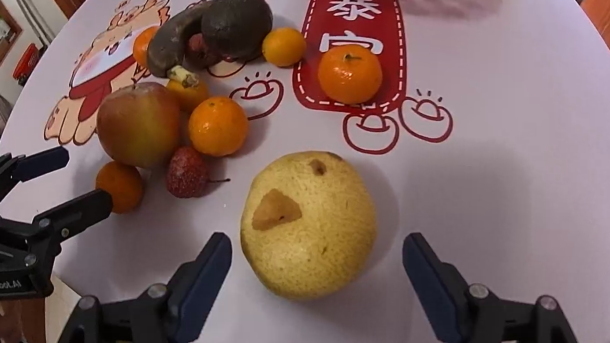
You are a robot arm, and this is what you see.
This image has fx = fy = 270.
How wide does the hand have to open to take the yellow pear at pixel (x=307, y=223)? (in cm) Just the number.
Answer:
6.3
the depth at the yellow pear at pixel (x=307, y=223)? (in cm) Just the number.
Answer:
10.6
